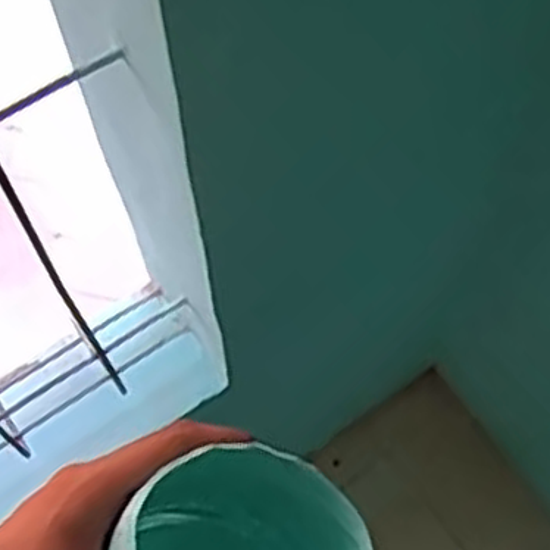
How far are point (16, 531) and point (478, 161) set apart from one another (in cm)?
62.6

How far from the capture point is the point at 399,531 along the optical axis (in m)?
1.463

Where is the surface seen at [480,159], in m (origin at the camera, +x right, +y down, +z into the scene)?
(0.189, -0.107, 0.889)

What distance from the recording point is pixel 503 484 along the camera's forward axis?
4.801ft

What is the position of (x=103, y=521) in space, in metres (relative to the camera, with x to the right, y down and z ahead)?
(-0.064, 0.092, 0.366)

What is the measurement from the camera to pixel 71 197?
187.5 cm

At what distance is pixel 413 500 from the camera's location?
1.466m

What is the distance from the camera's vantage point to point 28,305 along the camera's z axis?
1813mm

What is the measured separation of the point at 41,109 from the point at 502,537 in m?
1.128

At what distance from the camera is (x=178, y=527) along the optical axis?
44.7 centimetres

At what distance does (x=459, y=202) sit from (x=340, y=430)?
0.675 metres

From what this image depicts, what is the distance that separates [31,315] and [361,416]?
2.220ft

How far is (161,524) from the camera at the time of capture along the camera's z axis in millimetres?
447

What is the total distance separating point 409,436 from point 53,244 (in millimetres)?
784

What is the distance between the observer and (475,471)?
4.815 feet

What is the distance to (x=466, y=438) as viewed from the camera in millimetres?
1466

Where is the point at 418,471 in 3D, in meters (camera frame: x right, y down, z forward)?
(0.218, 0.298, 1.473)
